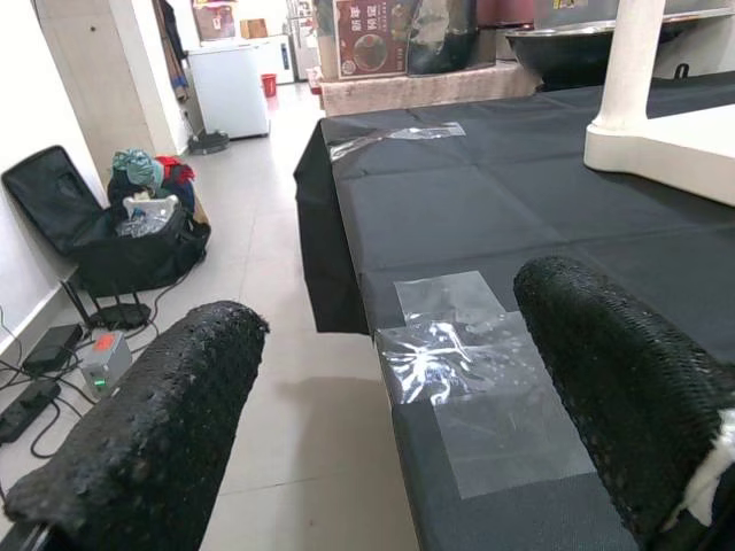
1. Is the camera more than 1.2 in away from the point at (116, 428)? Write 1 for yes and 0 for no.
1
2. Is the camera more than 3 in away from the point at (559, 524)? Write 1 for yes and 0 for no.
1
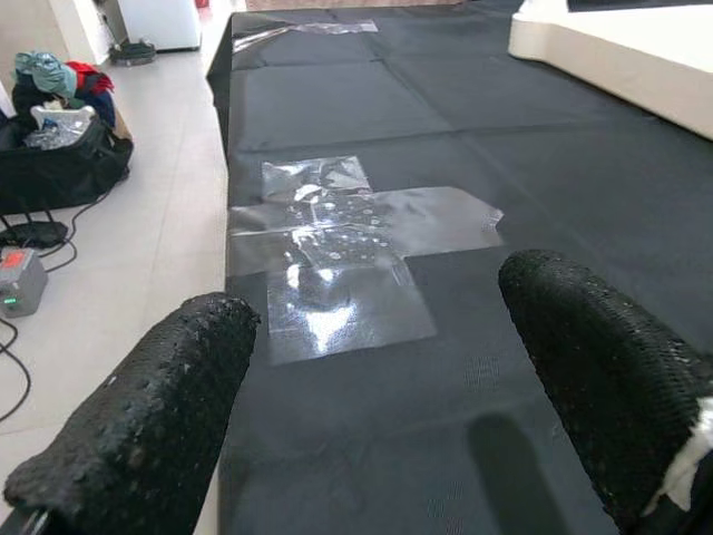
3. Is the camera more than 1 in away from the point at (182, 329)? Write 1 for yes and 0 for no.
1
4. Is the camera more than 4 in away from the point at (114, 375)? Write 1 for yes and 0 for no.
0
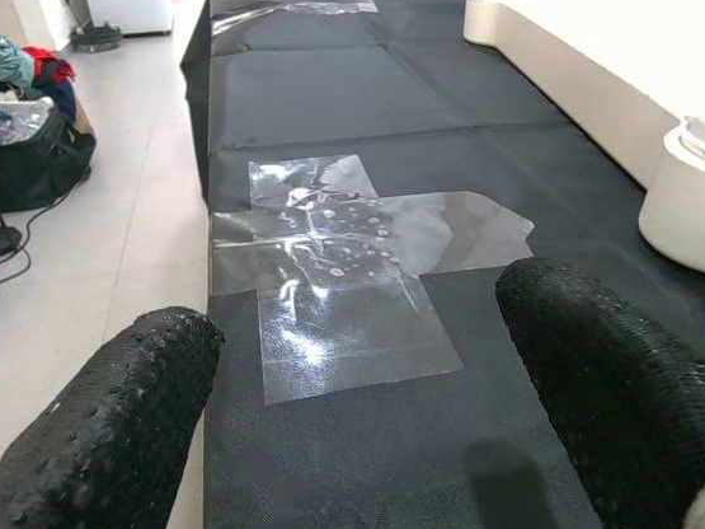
5. Is the camera more than 50 in away from the point at (313, 23)? Write 1 for yes and 0 for no.
0
6. Is the camera more than 20 in away from the point at (607, 88)? Write 1 for yes and 0 for no.
0
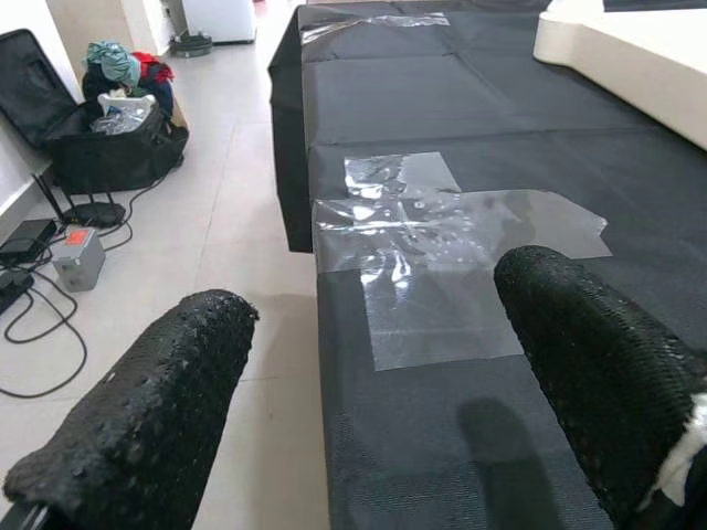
7. Is the camera more than 60 in away from the point at (17, 392)? Write 1 for yes and 0 for no.
0
8. Is the camera more than 3 in away from the point at (619, 243)? Write 1 for yes and 0 for no.
1
